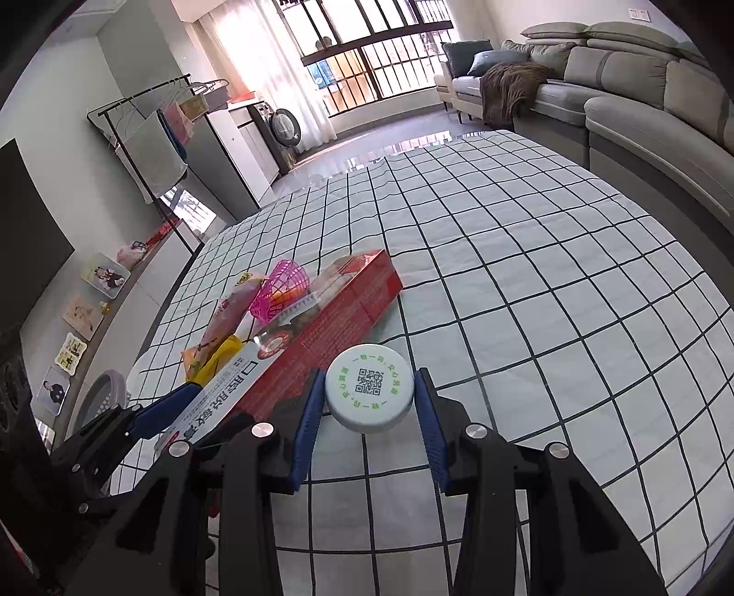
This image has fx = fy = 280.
The depth of the spot at pixel (563, 265) exceeds that of the spot at pixel (588, 383) by 6.1 cm.
The spot at pixel (286, 82) lies at roughly 217.0 cm from the camera.
The actual distance between the spot at pixel (166, 246) and the spot at pixel (150, 450) is close to 132.3 cm.
